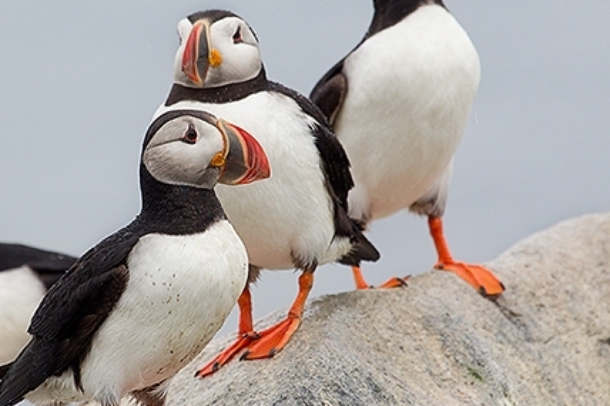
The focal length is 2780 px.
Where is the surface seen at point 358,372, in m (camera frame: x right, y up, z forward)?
(0.18, -0.57, 9.41)

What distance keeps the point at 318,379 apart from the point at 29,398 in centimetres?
113

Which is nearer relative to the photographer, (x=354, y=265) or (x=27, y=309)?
(x=354, y=265)

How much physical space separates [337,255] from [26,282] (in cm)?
390

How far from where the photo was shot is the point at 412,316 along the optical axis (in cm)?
1094

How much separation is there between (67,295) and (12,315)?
620 cm

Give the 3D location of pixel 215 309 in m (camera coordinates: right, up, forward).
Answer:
(-0.25, -0.30, 7.71)

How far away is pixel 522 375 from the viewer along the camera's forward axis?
11404 millimetres

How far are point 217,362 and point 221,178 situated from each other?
204 centimetres

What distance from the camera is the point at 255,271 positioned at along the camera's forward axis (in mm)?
10626

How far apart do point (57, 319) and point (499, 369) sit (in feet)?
12.0

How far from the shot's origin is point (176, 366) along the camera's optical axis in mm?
7908

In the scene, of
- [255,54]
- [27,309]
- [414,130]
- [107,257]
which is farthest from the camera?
[27,309]

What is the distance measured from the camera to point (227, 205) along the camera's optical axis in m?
9.72

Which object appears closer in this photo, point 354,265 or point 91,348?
point 91,348

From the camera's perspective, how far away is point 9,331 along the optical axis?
1393cm

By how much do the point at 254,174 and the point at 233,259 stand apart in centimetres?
38

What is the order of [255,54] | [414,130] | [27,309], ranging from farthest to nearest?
[27,309]
[414,130]
[255,54]

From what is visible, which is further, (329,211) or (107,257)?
(329,211)

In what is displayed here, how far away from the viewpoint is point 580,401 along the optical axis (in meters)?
11.9

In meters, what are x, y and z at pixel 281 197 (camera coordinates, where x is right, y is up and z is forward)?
(-0.08, 0.02, 9.71)

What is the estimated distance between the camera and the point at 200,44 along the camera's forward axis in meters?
9.27

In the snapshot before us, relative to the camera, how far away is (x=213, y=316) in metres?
7.73
